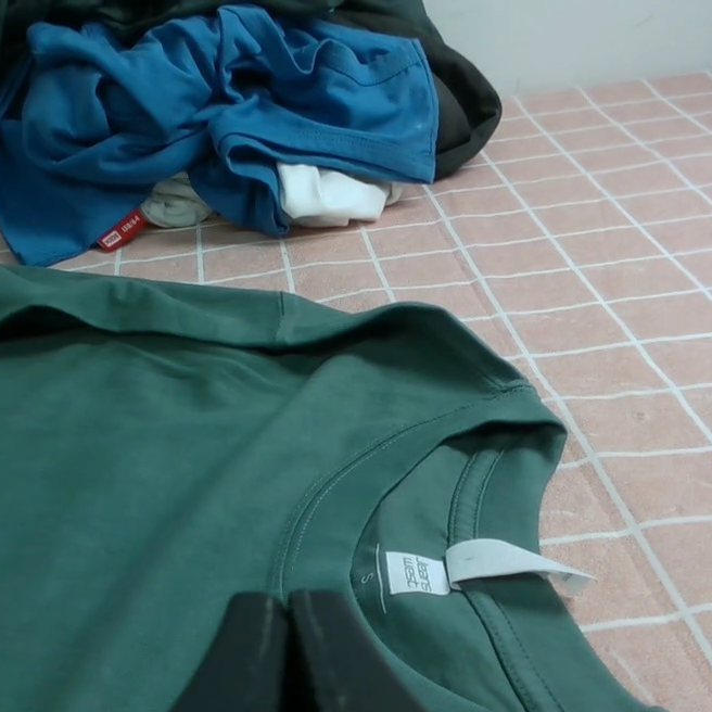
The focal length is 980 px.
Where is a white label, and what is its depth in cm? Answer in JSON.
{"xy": [482, 557], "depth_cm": 33.0}
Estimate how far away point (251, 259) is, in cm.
55.9
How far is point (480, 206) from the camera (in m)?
0.59
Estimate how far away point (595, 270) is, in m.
0.51
